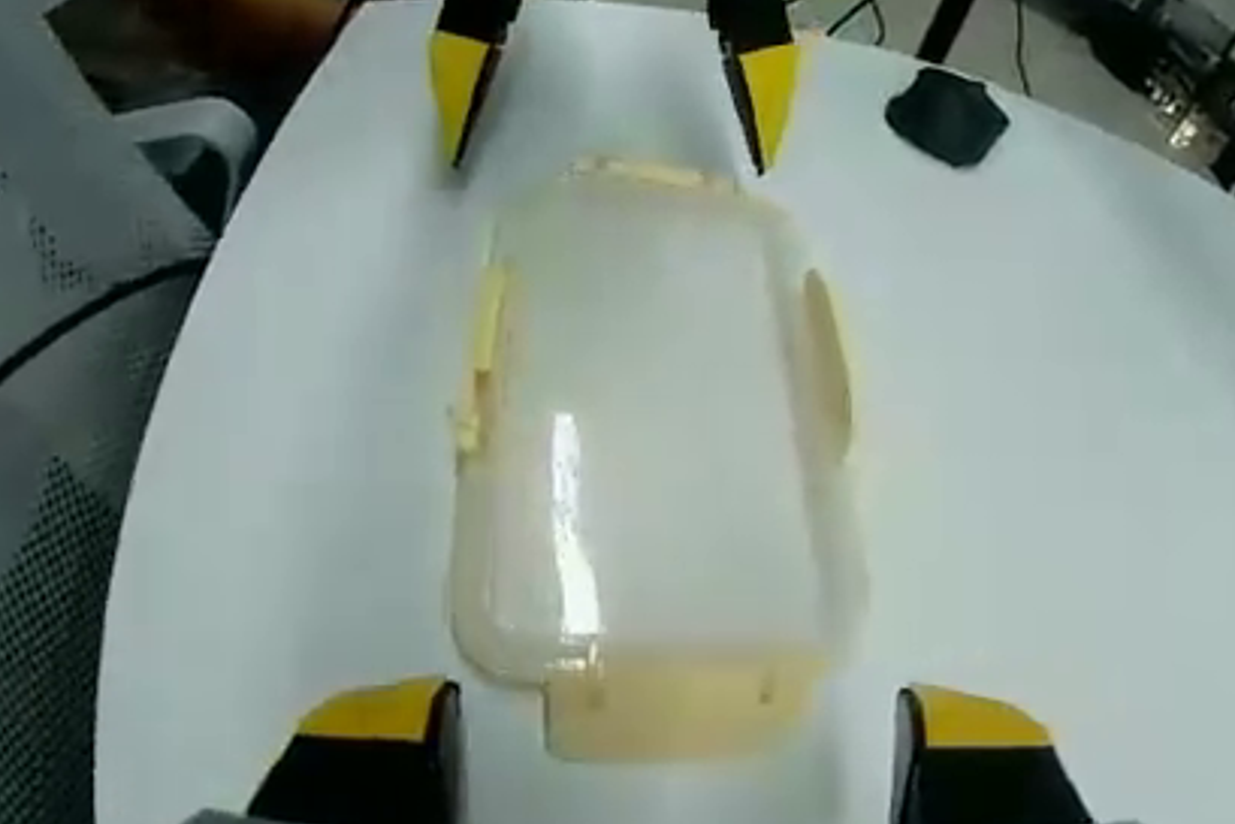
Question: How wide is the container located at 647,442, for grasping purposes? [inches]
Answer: Approximately 4.6 inches.

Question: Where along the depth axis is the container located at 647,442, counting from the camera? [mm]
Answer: I'd say 185 millimetres.

